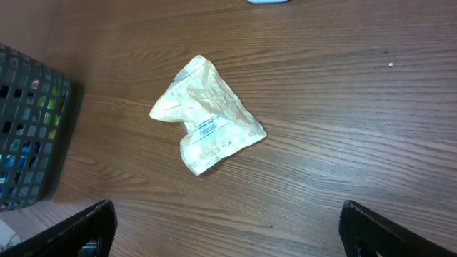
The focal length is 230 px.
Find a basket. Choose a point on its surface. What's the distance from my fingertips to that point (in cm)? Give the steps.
Where the fingertips would meet: at (225, 212), depth ≈ 9.5 cm
Basket: at (40, 96), depth ≈ 53.7 cm
Ahead = object depth - fingertip depth = 53.7 - 9.5 = 44.2 cm
Right of the fingertips ≈ -43.6 cm
Down from the fingertips ≈ -10.8 cm
Distance = √(ahead² + right² + down²) = √(44.2² + (-43.6)² + (-10.8)²) = 63.0 cm
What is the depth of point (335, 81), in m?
0.340
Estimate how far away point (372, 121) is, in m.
0.308
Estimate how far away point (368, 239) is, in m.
0.076
